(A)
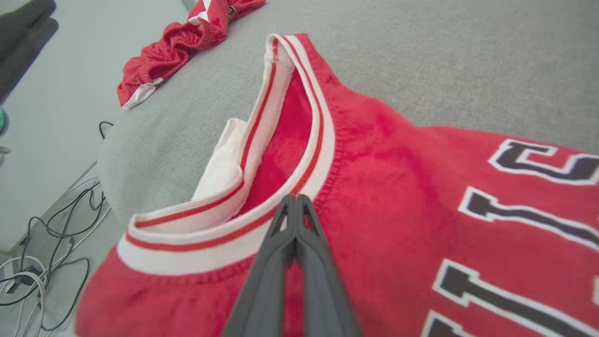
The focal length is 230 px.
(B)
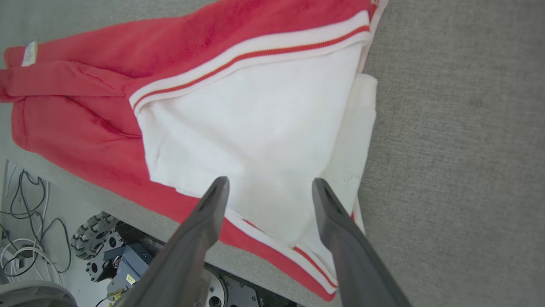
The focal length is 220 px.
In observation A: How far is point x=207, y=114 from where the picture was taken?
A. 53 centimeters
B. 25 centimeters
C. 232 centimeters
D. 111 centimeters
B. 25 centimeters
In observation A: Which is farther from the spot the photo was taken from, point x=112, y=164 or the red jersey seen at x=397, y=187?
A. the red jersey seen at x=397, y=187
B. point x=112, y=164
B. point x=112, y=164
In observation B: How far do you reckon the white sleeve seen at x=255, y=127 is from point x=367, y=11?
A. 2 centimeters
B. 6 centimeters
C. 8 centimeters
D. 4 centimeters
C. 8 centimeters
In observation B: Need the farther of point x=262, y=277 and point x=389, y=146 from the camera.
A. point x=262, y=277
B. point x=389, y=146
A. point x=262, y=277
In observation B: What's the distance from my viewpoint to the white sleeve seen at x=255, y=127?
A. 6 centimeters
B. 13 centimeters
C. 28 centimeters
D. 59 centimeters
B. 13 centimeters
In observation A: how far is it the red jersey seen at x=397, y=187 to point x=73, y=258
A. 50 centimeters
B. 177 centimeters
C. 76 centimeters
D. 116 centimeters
D. 116 centimeters
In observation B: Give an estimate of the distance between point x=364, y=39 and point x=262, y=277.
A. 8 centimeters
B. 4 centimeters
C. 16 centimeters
C. 16 centimeters
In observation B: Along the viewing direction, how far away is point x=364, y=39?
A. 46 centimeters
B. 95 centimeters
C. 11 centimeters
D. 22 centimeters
C. 11 centimeters
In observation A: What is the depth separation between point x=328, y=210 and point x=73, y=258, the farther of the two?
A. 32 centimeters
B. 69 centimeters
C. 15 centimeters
B. 69 centimeters
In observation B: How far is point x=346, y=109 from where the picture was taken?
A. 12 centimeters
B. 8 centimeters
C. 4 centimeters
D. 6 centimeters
A. 12 centimeters
